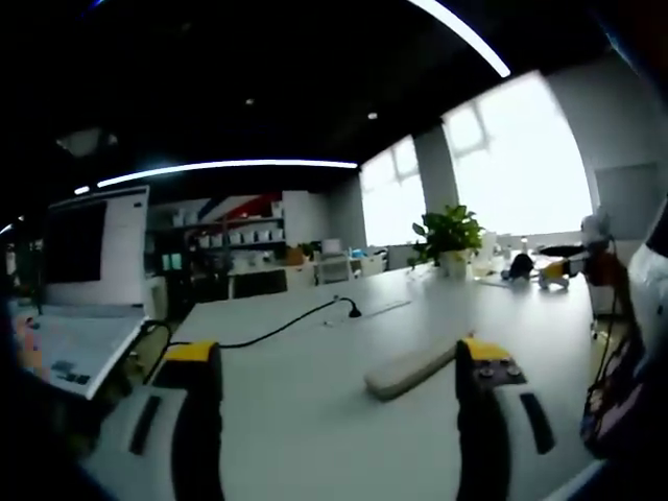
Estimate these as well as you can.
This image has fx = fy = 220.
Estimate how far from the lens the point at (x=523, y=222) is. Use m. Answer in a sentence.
The camera is 1.82 metres from the point at (x=523, y=222).

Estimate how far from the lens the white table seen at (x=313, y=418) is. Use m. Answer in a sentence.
The camera is 0.21 metres from the white table seen at (x=313, y=418).

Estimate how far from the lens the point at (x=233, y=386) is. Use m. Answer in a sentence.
The camera is 0.27 metres from the point at (x=233, y=386).

